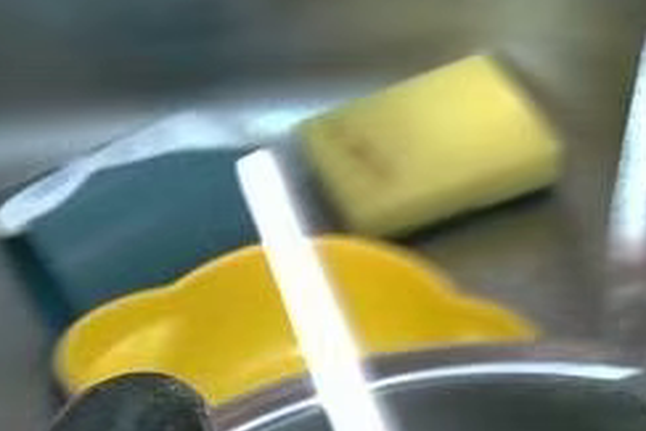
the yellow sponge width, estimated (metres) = 0.094
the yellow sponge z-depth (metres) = 0.442
